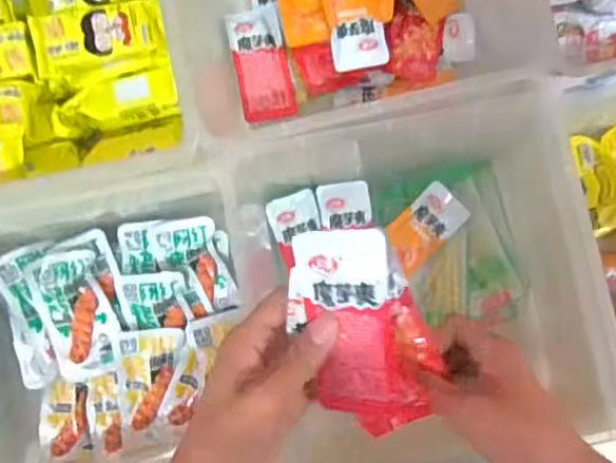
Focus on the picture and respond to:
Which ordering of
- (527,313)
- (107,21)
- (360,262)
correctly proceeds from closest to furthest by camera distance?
1. (360,262)
2. (107,21)
3. (527,313)

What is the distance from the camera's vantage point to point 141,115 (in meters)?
0.592

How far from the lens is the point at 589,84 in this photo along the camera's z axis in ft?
1.678

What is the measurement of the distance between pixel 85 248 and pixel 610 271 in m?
0.544

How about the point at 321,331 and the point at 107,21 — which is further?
the point at 107,21

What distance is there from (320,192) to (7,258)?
323 mm

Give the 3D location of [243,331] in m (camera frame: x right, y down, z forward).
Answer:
(-0.038, 0.060, 0.377)

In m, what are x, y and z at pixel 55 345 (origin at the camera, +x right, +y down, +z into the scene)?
(-0.257, 0.116, 0.658)

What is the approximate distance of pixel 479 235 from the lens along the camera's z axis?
640mm

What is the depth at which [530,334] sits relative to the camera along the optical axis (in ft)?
2.046

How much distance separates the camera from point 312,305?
0.370m

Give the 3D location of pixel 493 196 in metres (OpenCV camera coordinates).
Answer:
(0.197, -0.037, 0.641)

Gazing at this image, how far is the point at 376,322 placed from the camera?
1.174 feet

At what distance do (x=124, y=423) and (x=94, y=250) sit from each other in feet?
0.604

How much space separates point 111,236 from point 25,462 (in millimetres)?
258

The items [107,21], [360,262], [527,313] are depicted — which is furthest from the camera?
[527,313]

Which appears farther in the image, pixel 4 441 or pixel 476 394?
pixel 4 441

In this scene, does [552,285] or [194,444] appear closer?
[194,444]

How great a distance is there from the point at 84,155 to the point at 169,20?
0.162 meters

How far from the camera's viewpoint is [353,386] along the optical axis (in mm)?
380

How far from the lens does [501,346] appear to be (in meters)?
0.384

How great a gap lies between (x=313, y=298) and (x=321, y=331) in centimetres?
2.0

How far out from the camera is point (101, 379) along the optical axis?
66.6 cm
